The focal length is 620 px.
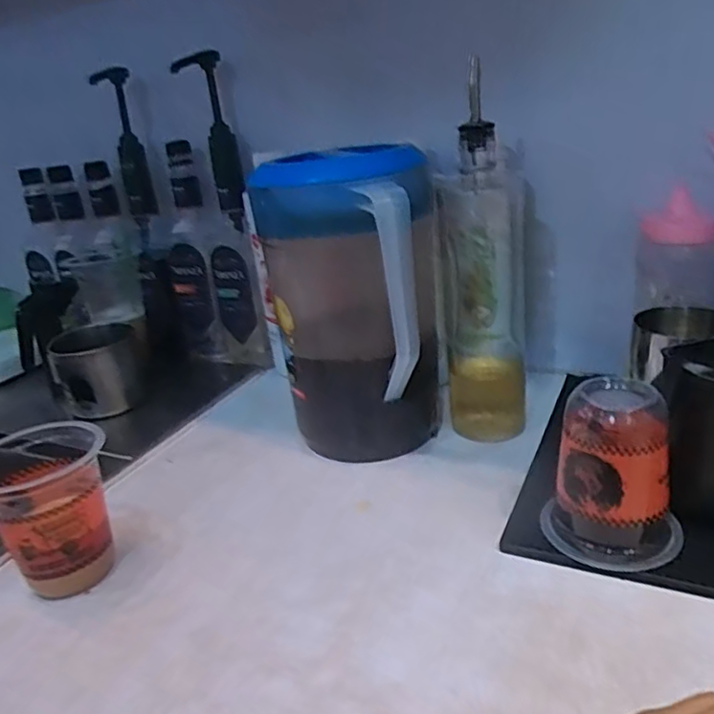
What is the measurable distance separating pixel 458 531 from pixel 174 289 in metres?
0.537

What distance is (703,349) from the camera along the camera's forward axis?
0.450 meters

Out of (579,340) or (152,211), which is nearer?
(579,340)

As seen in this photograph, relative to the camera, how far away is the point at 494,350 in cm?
62.8

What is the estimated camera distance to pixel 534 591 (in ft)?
1.303

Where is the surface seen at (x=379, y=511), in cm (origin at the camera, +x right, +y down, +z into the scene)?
(1.8, 12.3, 49.5)

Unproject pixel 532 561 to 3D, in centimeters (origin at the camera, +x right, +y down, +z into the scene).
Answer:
(12.0, 13.9, 42.3)

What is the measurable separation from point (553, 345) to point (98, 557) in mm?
482

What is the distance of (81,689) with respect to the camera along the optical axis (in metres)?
0.370

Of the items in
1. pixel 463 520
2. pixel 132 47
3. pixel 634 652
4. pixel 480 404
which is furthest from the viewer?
pixel 132 47

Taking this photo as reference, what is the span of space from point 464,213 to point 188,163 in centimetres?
40.0

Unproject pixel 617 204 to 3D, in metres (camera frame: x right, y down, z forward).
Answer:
(0.259, -0.152, 0.617)

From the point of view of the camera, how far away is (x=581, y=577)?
15.84 inches

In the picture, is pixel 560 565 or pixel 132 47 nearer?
pixel 560 565

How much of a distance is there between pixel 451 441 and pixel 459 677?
0.865 feet

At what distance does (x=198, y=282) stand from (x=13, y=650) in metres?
0.495

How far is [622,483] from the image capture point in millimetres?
392

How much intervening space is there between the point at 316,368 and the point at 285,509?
12.8 cm

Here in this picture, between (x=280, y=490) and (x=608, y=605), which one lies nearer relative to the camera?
(x=608, y=605)

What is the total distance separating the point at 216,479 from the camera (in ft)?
1.804

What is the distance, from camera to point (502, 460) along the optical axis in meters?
0.544

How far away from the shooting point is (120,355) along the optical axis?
69.1 centimetres

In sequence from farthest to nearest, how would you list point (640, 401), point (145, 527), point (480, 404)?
point (480, 404)
point (145, 527)
point (640, 401)
